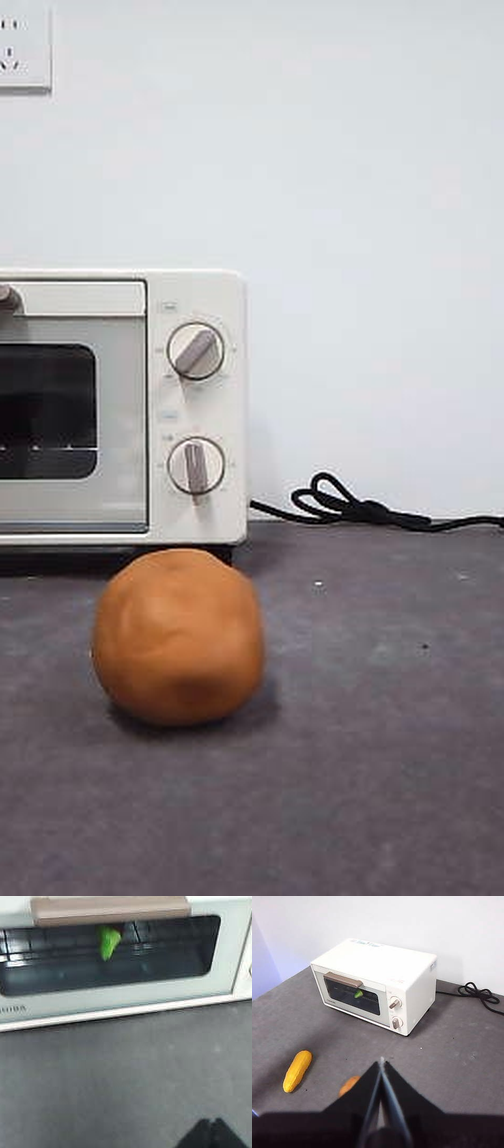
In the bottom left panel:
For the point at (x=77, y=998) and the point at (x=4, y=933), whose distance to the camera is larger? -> point at (x=77, y=998)
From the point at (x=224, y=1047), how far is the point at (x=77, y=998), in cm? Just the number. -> 18.0
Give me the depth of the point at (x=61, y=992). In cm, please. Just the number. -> 54.7
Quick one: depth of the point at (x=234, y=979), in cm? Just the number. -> 58.3
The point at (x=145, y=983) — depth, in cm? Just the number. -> 56.3
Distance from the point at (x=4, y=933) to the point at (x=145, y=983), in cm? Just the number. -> 15.6
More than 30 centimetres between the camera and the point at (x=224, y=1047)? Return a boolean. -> True
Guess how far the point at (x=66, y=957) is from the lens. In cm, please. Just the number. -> 53.3
